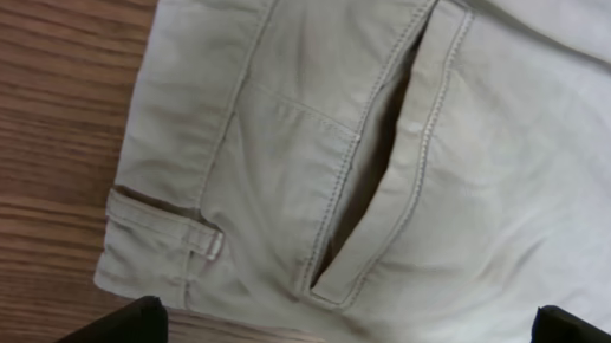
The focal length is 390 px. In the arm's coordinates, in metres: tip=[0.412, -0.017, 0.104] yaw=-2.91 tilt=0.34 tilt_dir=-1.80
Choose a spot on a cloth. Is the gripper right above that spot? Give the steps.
Cloth: at (426, 147)
Going straight down, the gripper lands at: (318, 218)
Gap right in the image ≈ 0.056 m
Gap up in the image ≈ 0.037 m
Image right, in the arm's axes = (cos(yaw), sin(yaw)) = (cos(-2.91), sin(-2.91)) = (-0.973, -0.230)
Image up, in the arm's axes = (-sin(yaw), cos(yaw)) = (0.230, -0.973)
Move = gap right × image right + gap up × image up = 0.056 × (-0.973, -0.230) + 0.037 × (0.230, -0.973) = (-0.046, -0.049) m
Goal = tip + move = (0.412, -0.017) + (-0.046, -0.049) = (0.366, -0.066) m
Length of the move = √((-0.046)² + (-0.049)²) = 0.067 m
Lined up (within 0.02 m)? 0.067 ≥ 0.02, so no
